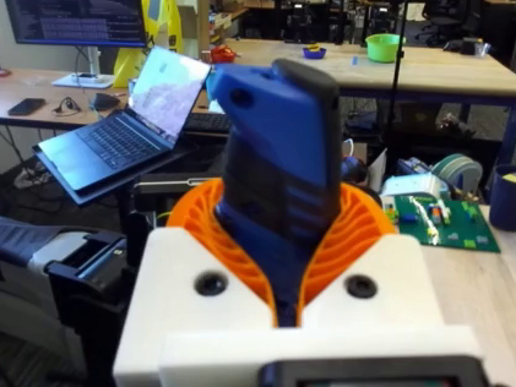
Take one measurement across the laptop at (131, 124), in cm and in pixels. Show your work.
Actual span ≈ 41.3 cm
Endpoints: (65, 180), (205, 63)
Span in pixels = √((205 − 65)² + (180 − 63)²) = 182 px
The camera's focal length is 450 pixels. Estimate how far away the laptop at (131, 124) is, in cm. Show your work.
Distance = focal length × actual span ÷ span in pixels = 450 × 41.3 ÷ 182 = 102.1 cm
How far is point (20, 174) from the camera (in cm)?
273.9
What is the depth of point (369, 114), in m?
3.03
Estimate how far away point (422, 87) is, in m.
2.02
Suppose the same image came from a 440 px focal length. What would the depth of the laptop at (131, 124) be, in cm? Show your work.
Distance = focal length × actual span ÷ span in pixels = 440 × 41.3 ÷ 182 = 99.8 cm
